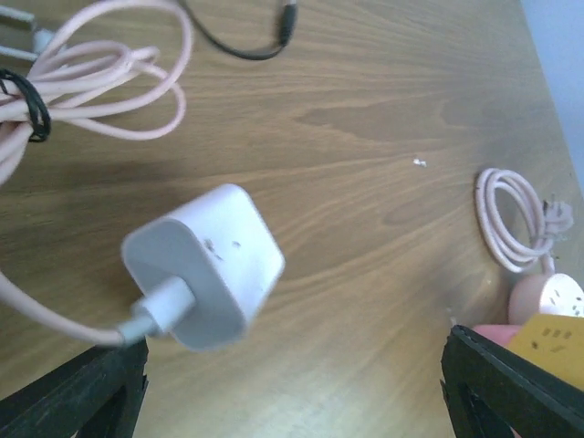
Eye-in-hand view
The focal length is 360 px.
Input: For this image, is the camera closer to pixel [320, 345] or not, when compared with pixel [536, 106]? True or false?
Output: True.
Input: How far does pixel [91, 70] lie from the point of view of this shot? Reply in plain English.
Output: The z-distance from the camera to pixel [91, 70] is 10.8cm.
Input: Give me the depth of pixel [321, 332]. Reply in plain English.
Output: Pixel [321, 332] has a depth from the camera of 17.8cm.
Input: Between pixel [288, 33] and pixel [69, 149], which is further from where the shot was taken? Reply in plain English.
Output: Of the two, pixel [69, 149] and pixel [288, 33], the farther is pixel [288, 33].
Input: If you stretched a string from pixel [288, 33] straight to pixel [536, 106], how long would it be? Reply in plain English.
Output: Going straight from pixel [288, 33] to pixel [536, 106] covers 58.1cm.
Input: If I'm looking through this camera, how far away is pixel [283, 221]? Reply in plain English.
Output: The camera sees pixel [283, 221] at a depth of 17.6cm.
Input: Using depth, how far is pixel [320, 345] from pixel [283, 221]? Reply in plain English.
Output: Pixel [320, 345] and pixel [283, 221] sit about 6.4cm from each other.
